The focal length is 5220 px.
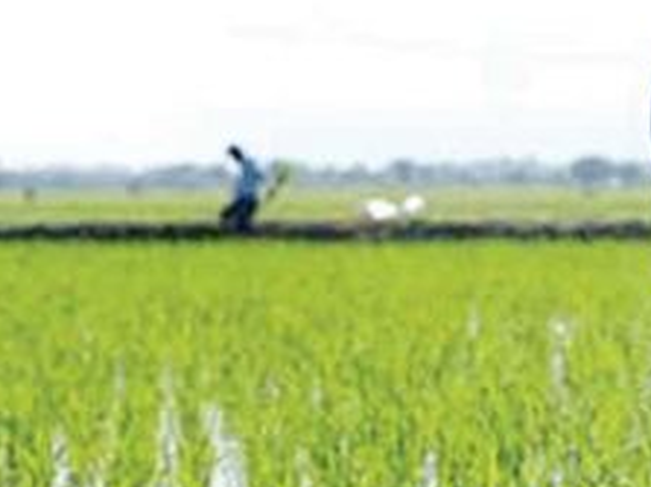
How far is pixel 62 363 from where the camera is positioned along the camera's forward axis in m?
16.5

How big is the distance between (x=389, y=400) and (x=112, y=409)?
2.56 feet

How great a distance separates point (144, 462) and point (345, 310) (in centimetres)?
1085

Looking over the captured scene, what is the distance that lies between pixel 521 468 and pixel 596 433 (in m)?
1.17

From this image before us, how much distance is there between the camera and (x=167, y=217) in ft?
198

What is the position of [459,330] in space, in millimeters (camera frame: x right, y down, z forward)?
(492, 321, 19168)

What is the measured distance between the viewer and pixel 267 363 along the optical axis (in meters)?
16.8

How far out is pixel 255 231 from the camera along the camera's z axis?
138 ft

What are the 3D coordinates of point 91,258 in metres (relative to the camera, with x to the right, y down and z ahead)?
(-1.50, 0.09, 33.65)

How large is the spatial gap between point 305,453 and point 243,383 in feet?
8.86

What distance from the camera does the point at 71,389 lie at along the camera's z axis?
14508 mm

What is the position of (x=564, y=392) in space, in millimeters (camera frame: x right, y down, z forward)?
(685, 426, 14948)

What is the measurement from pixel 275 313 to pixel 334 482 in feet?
37.8

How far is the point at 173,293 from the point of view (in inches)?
1006

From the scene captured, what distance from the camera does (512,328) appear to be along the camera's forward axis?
1964cm

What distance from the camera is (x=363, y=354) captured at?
54.0 ft

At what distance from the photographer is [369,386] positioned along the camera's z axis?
14.3 metres
